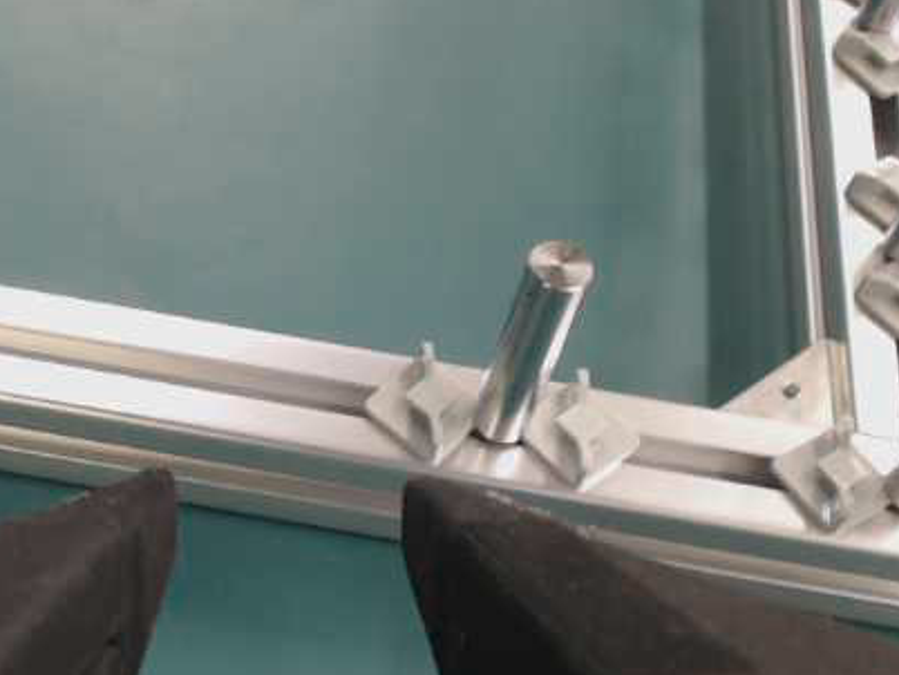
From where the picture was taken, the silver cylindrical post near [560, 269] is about twenty-six centimetres away.
